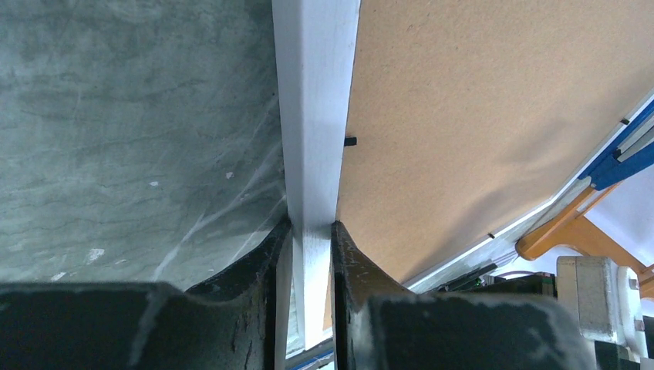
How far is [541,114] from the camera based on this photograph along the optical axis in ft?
0.667

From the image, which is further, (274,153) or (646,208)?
(646,208)

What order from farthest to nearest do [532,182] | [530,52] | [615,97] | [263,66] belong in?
[532,182], [615,97], [530,52], [263,66]

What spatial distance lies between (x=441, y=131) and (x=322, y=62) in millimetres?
90

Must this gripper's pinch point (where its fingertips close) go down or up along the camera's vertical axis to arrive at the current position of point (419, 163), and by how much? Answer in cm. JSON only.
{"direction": "up", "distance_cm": 3.0}

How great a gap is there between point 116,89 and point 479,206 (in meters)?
0.279

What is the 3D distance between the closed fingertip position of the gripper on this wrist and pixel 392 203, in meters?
0.057

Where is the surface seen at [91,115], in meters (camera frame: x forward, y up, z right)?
(0.075, 0.016, -0.054)

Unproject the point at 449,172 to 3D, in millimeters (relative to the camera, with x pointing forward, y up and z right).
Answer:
(196, 9, 73)

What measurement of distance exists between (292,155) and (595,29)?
164 millimetres

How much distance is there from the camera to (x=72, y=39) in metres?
0.064

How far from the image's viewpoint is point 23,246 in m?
0.090

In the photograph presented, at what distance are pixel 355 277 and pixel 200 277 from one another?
0.302 feet

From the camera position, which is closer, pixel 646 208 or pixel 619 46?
pixel 619 46

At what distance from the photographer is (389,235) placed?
0.723ft

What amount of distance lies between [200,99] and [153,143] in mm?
18

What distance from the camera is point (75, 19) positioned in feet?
0.202

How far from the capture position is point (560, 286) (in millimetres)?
181

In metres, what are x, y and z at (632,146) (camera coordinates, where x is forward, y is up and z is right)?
(0.380, 0.047, 0.354)

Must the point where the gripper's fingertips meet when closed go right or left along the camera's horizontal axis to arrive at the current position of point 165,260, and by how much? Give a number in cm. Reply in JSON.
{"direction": "left", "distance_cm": 5.5}

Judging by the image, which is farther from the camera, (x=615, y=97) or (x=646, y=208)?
(x=646, y=208)

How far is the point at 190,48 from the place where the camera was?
0.249 feet

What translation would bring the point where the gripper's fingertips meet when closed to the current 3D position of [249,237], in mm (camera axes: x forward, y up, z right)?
(-5, -4, -27)

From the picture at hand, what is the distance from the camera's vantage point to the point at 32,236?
0.090m

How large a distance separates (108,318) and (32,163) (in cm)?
6.7

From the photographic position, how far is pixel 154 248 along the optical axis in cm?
11.8

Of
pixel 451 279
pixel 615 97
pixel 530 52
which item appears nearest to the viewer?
pixel 530 52
